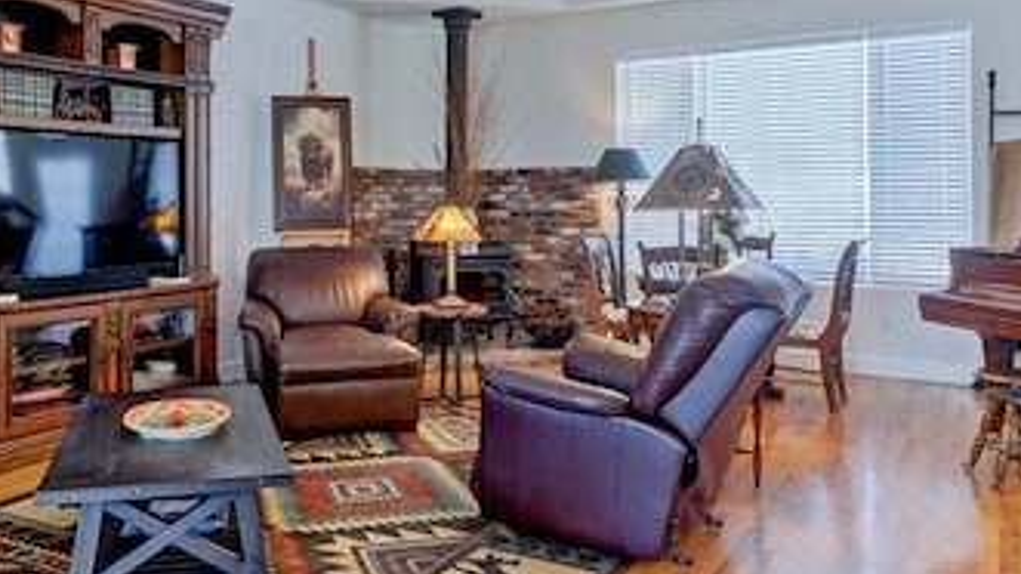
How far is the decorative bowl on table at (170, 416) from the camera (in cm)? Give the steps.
Opposite edges: (121, 419), (230, 419)
Actual size: about 37.5 cm
Size in pixels = 230 - 121 = 109 px
Focal length: about 900 px
Depth = focal length * actual size / size in pixels = 900 * 37.5 / 109 = 309.6 cm
